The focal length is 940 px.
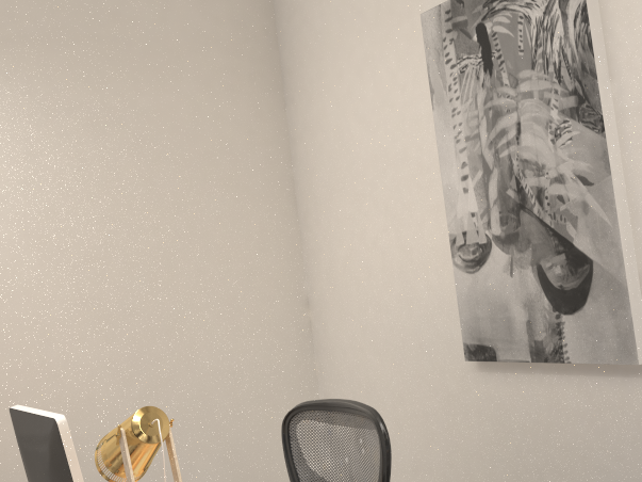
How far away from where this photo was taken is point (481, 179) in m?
3.00

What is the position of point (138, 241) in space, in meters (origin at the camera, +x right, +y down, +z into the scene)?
(-0.72, 0.00, 3.75)

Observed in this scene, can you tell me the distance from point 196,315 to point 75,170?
0.75m

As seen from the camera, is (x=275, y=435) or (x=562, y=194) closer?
(x=562, y=194)

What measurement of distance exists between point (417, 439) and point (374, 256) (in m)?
0.70

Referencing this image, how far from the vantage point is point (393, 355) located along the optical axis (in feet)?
11.8

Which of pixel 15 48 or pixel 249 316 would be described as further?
pixel 249 316

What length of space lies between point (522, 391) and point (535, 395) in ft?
0.18

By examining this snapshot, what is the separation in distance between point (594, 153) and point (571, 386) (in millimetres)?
709

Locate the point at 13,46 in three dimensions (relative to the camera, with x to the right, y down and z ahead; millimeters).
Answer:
(-1165, -736, 3563)

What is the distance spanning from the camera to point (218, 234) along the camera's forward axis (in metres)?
3.92

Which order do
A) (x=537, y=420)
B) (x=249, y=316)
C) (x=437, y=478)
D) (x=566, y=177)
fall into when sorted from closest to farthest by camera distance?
(x=566, y=177) < (x=537, y=420) < (x=437, y=478) < (x=249, y=316)

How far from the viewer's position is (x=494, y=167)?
2943 mm

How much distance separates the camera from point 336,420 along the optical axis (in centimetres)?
290

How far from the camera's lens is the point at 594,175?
260 centimetres

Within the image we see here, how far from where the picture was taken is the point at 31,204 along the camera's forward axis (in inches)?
140

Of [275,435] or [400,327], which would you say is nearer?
[400,327]

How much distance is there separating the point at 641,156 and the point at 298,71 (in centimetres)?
185

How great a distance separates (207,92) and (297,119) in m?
0.41

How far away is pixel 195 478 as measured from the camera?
3778 millimetres

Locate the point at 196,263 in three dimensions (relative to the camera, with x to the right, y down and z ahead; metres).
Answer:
(-0.51, 0.09, 3.86)

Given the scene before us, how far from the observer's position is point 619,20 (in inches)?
99.7

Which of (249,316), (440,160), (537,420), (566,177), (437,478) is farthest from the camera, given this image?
(249,316)
